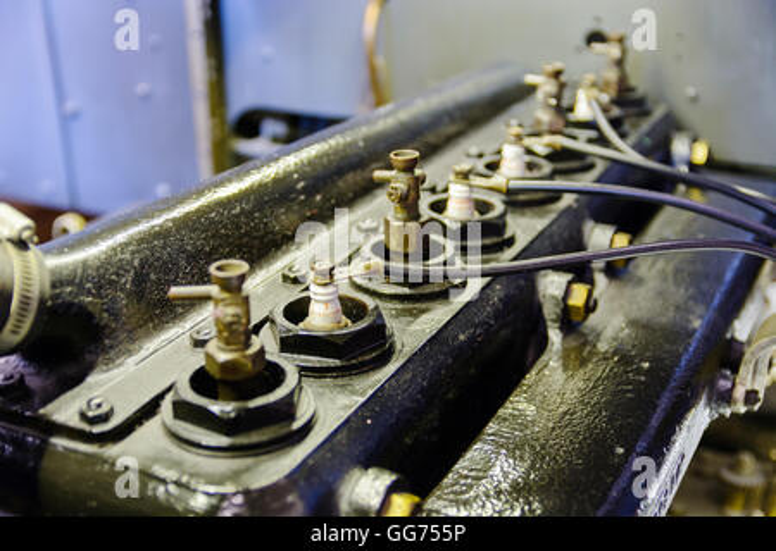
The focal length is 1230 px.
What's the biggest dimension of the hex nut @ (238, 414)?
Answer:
7.5 centimeters
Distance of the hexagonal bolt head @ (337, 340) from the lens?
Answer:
67.7 centimeters
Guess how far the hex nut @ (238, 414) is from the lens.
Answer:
60.8 centimeters
